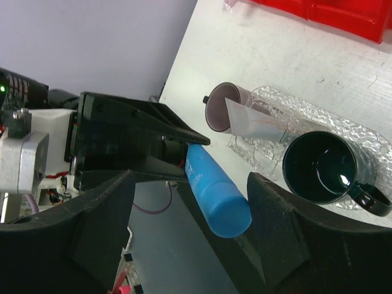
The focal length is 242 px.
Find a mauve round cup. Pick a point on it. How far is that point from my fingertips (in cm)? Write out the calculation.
Where the fingertips would meet: pixel (190, 176), depth ≈ 14.9 cm
Mauve round cup: pixel (220, 108), depth ≈ 47.4 cm
Ahead = object depth - fingertip depth = 47.4 - 14.9 = 32.5 cm
Right of the fingertips ≈ 5.4 cm
Down from the fingertips ≈ -9.3 cm
Distance = √(ahead² + right² + down²) = √(32.5² + 5.4² + (-9.3)²) = 34.2 cm
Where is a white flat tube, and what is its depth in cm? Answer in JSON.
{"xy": [257, 122], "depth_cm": 30.6}
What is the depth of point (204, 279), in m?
0.55
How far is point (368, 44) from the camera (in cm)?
33.2
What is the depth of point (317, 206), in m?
0.09
